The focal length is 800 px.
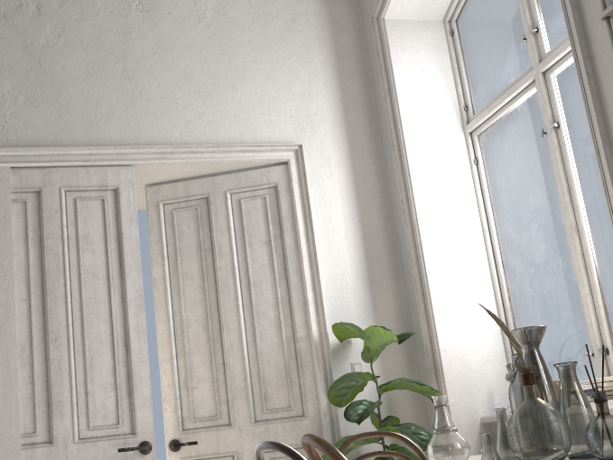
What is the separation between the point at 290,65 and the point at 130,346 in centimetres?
233

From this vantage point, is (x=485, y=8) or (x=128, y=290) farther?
(x=485, y=8)

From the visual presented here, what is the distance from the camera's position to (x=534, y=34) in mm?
4879

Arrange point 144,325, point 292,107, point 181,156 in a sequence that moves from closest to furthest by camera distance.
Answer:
point 144,325 < point 181,156 < point 292,107

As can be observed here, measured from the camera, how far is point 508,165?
17.2 ft

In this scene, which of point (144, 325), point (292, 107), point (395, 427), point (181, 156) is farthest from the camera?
point (292, 107)

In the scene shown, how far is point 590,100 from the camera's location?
3673 mm

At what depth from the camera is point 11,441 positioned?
4561 mm

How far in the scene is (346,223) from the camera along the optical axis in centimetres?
560

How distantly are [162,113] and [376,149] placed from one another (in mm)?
1561

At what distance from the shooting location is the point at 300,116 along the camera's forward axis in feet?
18.8

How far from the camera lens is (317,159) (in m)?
5.68

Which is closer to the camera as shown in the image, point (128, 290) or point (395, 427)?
point (395, 427)

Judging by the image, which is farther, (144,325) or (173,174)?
(173,174)

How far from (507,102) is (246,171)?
180 cm

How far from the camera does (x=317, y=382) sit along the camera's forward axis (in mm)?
5207

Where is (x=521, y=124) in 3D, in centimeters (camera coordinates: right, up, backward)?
(133, 66, -509)

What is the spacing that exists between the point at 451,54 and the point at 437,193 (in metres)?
1.06

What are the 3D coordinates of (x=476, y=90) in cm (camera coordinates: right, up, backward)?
(115, 95, -558)

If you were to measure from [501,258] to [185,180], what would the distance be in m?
2.24

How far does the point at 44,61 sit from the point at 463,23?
9.48 ft

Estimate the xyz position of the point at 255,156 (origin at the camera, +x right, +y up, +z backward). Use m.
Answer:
(-0.36, 0.51, -5.54)

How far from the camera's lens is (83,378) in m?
4.82
